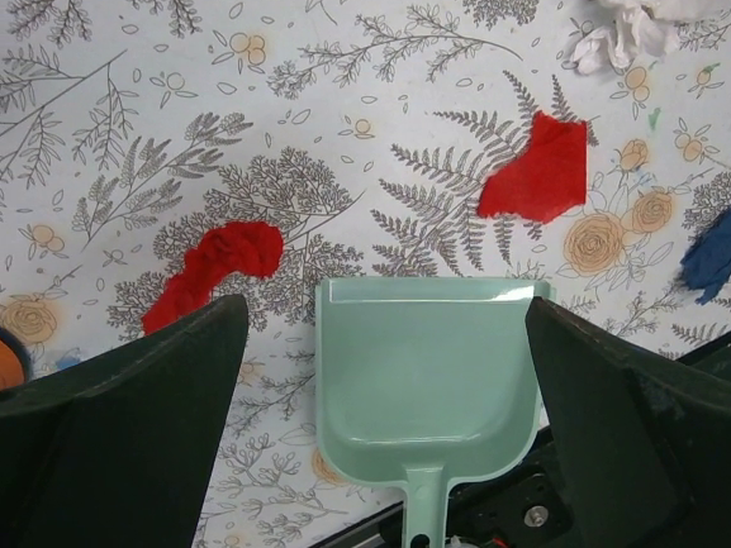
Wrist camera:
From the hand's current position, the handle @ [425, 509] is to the right.
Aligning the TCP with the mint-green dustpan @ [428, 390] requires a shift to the right.
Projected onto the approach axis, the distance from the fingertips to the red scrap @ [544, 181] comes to 5.0 inches.
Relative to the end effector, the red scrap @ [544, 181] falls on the right.
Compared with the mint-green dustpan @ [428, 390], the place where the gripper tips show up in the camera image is higher.
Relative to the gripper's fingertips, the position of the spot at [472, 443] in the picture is lower.
